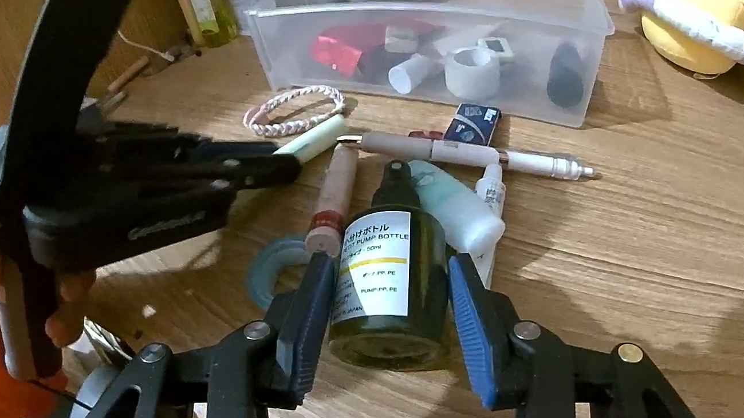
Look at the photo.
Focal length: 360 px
[request] What's the grasp width for the dark green pump bottle at x=389, y=307?
[reply] 0.035 metres
[request] How far would I have to move to get from the dark green pump bottle at x=389, y=307 to the blue tape roll at x=284, y=253 in a straight line?
[reply] 0.073 metres
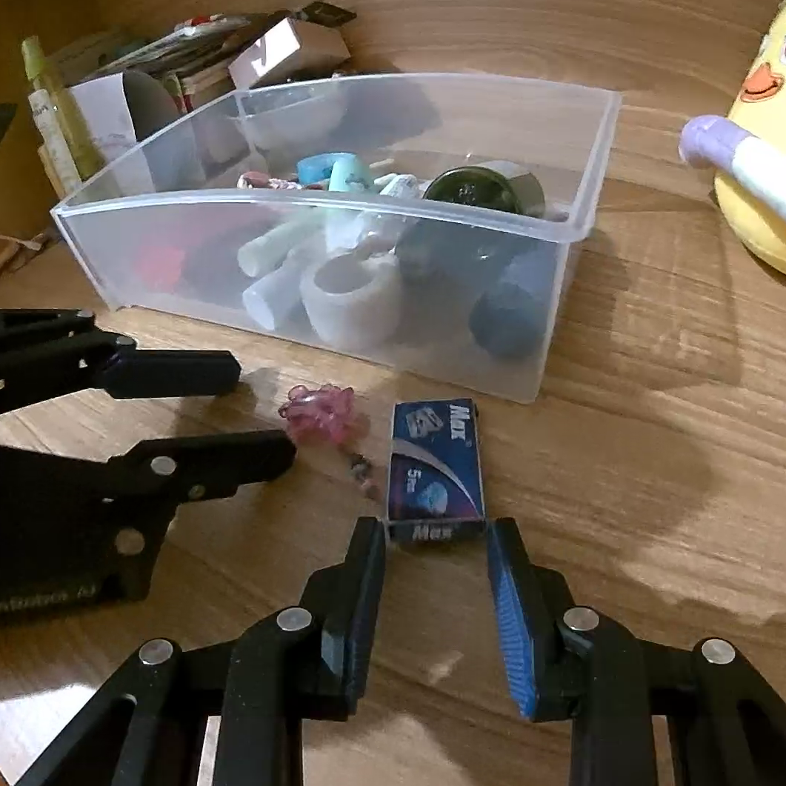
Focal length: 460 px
[request] What's the grasp width for the blue box at x=433, y=475?
[reply] 0.027 metres
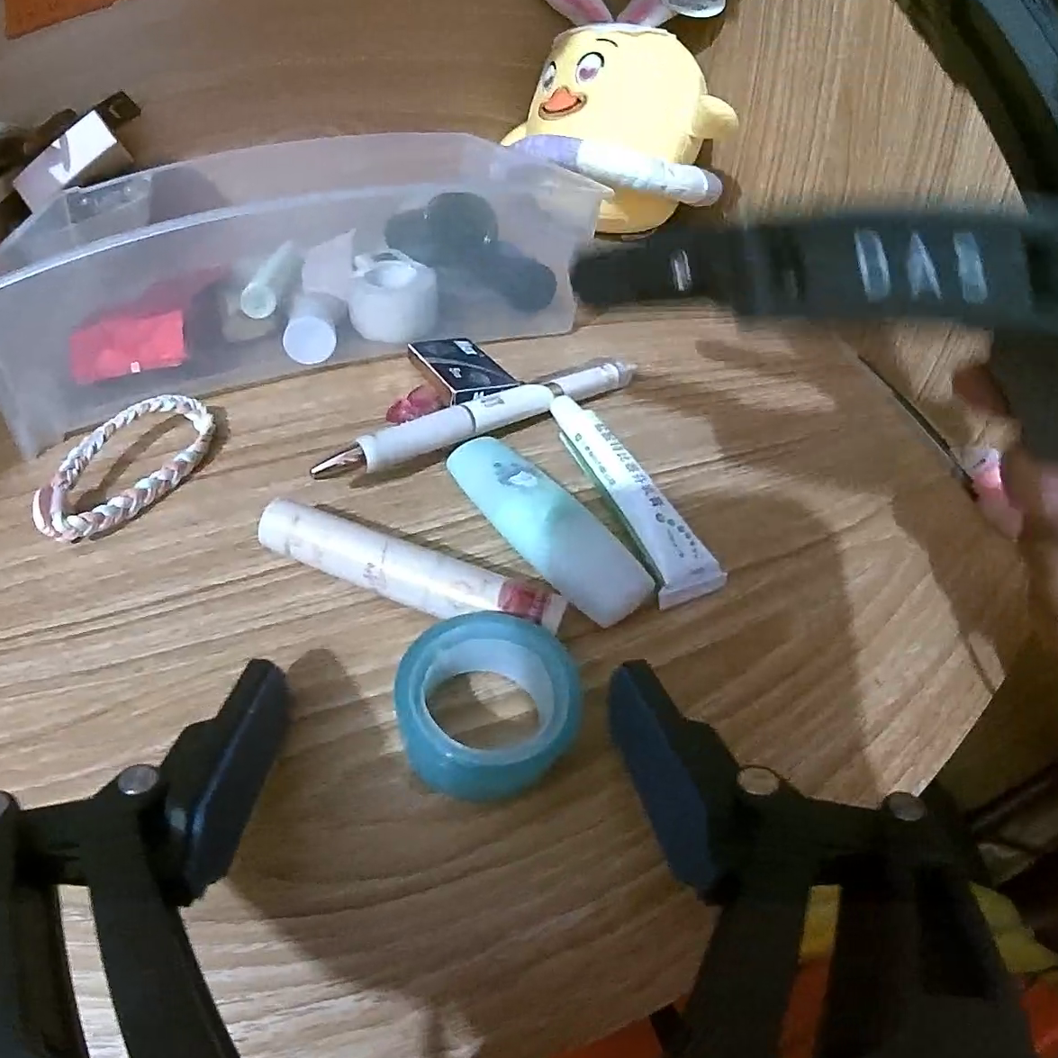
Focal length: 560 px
[request] What's the grasp width for the tape roll at x=483, y=642?
[reply] 0.037 metres
